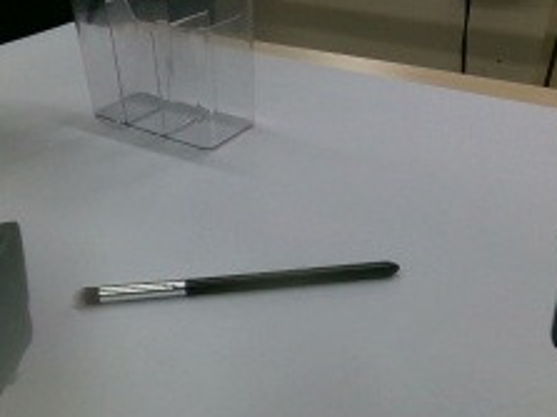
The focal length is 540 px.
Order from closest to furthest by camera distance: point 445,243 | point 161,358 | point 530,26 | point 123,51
1. point 161,358
2. point 445,243
3. point 123,51
4. point 530,26

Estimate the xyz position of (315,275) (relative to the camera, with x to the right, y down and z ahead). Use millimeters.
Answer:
(17, 32, 259)

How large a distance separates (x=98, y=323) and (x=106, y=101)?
227mm

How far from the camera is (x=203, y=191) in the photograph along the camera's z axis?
33.2 cm

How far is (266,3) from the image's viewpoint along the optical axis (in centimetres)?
170.8

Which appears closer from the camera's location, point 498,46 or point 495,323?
point 495,323

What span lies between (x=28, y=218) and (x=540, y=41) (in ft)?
4.648

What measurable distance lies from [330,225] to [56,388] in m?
0.160

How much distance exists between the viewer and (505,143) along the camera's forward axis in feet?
1.246

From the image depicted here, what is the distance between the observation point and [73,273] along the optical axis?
0.268 metres

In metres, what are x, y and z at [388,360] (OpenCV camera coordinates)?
(0.044, 0.061, 0.221)

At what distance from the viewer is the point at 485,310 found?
0.803ft

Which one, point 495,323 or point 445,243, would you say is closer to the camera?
point 495,323

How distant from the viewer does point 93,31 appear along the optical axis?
0.381 meters

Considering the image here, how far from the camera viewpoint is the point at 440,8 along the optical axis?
1463 millimetres

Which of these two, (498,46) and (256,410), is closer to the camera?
(256,410)

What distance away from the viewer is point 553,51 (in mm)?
1393

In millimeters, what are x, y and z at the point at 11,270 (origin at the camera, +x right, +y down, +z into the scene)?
(-41, 10, 80)

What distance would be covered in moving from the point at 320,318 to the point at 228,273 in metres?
0.053

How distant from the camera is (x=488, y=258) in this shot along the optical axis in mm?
276

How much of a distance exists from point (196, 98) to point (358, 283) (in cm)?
17.2

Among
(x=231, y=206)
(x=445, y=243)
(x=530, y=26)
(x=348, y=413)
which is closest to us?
(x=348, y=413)

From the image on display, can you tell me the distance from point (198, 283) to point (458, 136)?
0.756 ft
